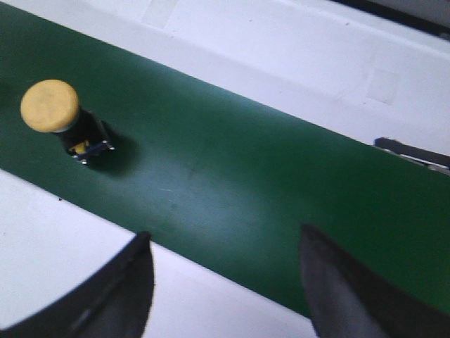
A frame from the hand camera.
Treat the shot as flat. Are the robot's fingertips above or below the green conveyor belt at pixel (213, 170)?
below
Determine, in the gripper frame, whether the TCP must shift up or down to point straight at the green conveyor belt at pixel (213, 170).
down
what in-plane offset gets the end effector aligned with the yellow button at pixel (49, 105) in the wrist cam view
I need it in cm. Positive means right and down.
[-11.6, -2.5]
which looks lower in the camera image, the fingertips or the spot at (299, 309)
the spot at (299, 309)
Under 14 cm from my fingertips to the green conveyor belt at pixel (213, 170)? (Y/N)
N
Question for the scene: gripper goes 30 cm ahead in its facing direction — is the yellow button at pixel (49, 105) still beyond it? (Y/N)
N
